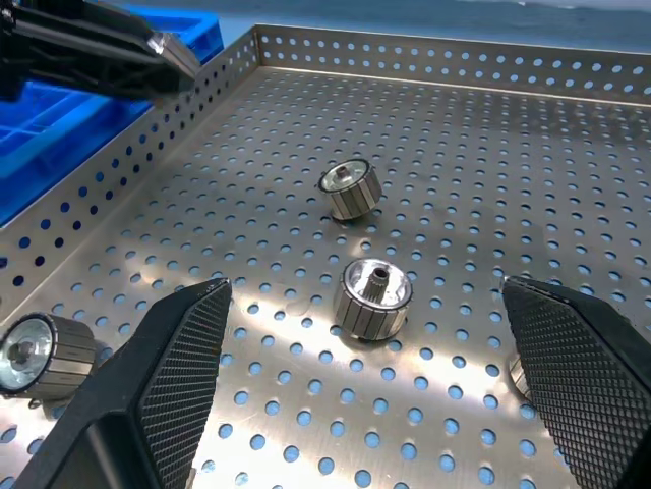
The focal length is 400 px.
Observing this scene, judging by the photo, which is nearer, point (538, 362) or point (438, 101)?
point (538, 362)

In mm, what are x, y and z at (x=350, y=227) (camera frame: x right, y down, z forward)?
(21, -12, 275)

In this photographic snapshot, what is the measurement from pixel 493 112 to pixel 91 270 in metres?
0.358

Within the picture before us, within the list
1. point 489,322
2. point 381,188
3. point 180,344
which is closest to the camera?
point 180,344

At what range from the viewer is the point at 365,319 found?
0.646 feet

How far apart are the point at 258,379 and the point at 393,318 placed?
0.241ft

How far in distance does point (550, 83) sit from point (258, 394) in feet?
1.266

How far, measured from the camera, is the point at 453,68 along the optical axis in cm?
40.0

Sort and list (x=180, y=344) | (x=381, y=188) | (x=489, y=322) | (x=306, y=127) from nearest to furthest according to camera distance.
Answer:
(x=180, y=344) < (x=489, y=322) < (x=381, y=188) < (x=306, y=127)

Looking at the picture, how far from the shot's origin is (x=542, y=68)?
377 millimetres

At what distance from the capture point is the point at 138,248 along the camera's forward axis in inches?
10.60

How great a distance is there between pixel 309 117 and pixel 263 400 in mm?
268

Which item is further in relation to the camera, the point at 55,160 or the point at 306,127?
the point at 306,127

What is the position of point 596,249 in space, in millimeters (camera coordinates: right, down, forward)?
(175, 2, 253)

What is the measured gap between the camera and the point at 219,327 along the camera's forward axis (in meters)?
0.095

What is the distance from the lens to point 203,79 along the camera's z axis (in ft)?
1.208

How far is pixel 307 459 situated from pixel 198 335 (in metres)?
0.123

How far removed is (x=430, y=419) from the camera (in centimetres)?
18.4

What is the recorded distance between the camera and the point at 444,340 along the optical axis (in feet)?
0.695

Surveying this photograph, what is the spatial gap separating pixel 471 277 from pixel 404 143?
0.148 metres

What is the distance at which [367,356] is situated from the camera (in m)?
0.207

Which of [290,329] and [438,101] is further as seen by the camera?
[438,101]

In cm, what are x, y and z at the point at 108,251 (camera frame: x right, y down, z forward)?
(-14.2, 0.4, 26.9)
